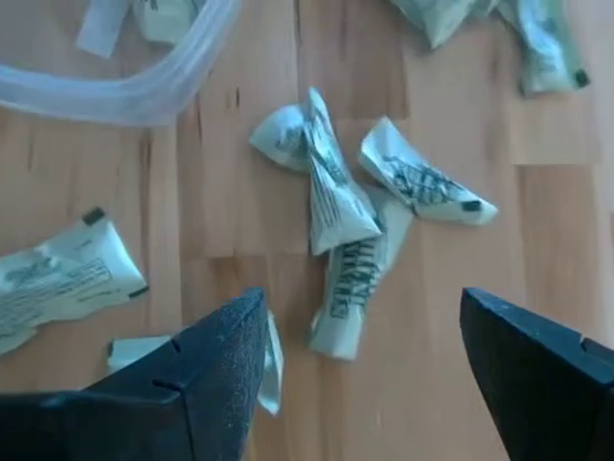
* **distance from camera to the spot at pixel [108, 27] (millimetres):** 147
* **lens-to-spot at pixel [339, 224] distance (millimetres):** 142
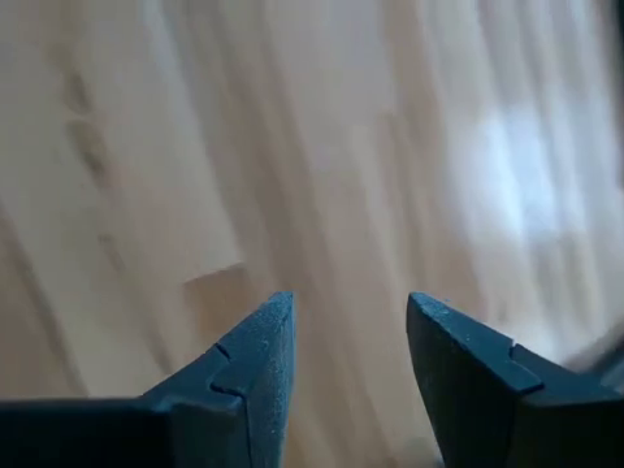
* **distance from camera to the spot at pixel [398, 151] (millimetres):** 273
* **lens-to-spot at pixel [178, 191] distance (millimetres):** 209
